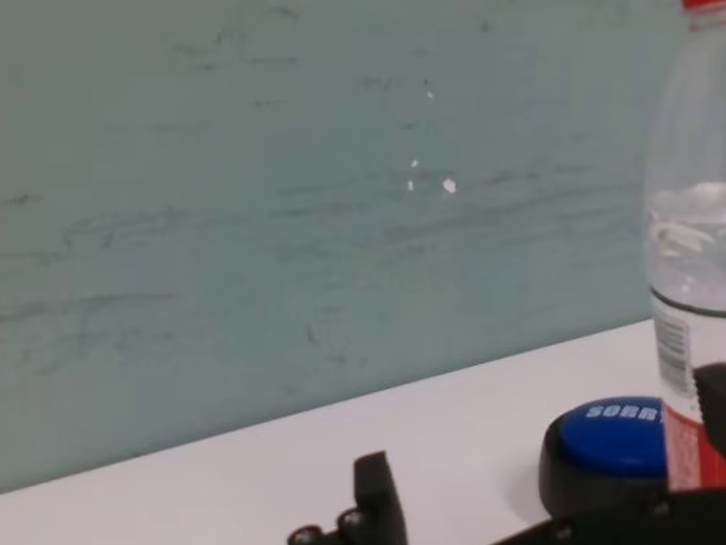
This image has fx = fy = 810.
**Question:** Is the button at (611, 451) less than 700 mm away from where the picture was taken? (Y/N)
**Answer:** Y

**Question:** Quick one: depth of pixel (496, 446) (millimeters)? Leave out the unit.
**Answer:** 435

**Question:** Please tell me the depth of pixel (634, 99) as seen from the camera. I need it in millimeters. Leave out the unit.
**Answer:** 549

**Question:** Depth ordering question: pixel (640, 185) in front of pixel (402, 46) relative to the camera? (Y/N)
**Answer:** N

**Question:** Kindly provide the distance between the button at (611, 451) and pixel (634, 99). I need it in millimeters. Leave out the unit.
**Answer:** 292

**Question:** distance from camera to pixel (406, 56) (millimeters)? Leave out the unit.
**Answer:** 493

